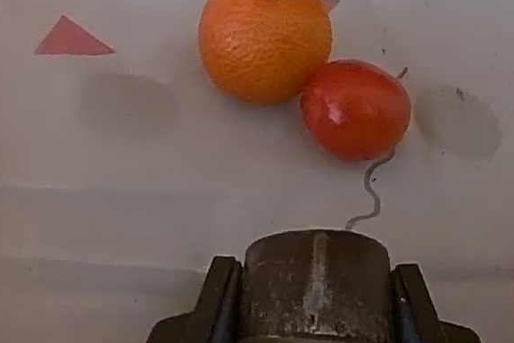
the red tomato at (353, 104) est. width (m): 0.030
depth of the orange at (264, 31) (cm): 14.4
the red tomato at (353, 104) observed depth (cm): 14.3
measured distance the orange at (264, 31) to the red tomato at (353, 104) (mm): 30
